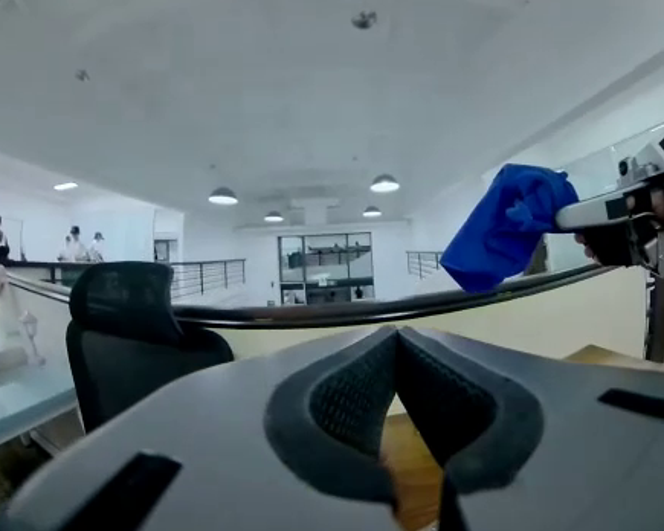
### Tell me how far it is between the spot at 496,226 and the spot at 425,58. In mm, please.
3120 mm.

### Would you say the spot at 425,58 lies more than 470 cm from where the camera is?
No.

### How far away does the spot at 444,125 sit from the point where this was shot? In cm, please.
311.2 cm.

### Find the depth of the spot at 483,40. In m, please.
1.450 m.

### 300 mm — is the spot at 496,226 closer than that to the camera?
Yes.

